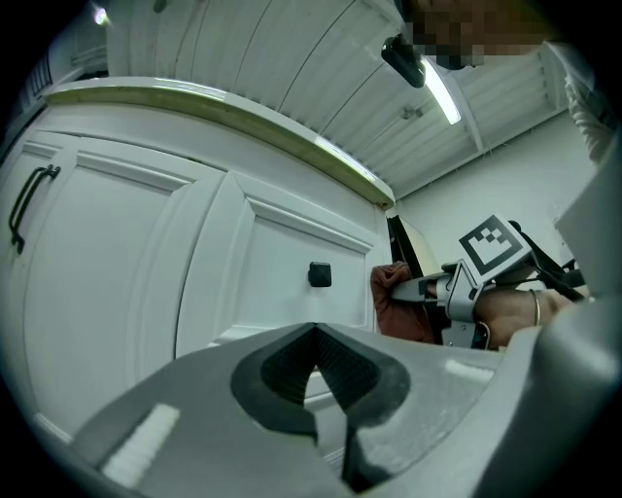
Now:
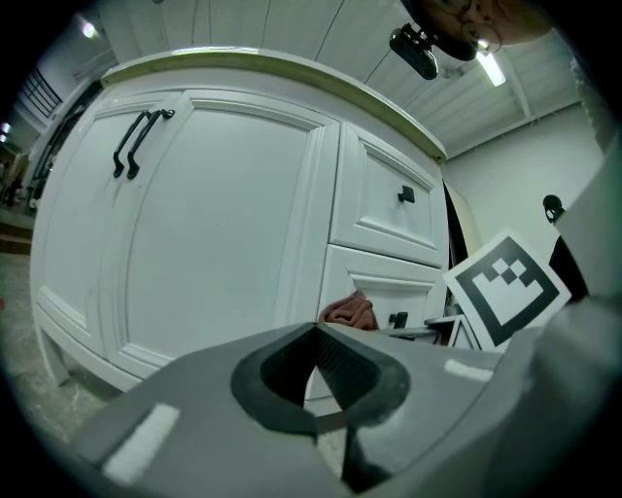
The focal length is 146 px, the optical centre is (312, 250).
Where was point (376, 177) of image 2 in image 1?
[266, 254]
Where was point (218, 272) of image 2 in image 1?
out of view
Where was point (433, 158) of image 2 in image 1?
[377, 204]
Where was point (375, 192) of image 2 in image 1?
[260, 279]
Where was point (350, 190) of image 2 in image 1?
[207, 287]
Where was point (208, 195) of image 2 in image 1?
out of view
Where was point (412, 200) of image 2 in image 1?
[326, 284]
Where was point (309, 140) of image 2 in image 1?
[166, 207]
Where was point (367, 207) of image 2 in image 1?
[240, 309]
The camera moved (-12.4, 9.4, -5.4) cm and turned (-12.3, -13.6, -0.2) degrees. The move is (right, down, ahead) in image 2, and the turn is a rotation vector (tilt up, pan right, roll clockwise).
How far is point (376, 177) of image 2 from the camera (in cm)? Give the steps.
In image 1: (266, 254)
Lens distortion: too large to triangulate
Depth by eye: about 22.7 cm
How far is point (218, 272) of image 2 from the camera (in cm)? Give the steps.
In image 1: out of view, so can't triangulate
Depth by eye: about 14.3 cm
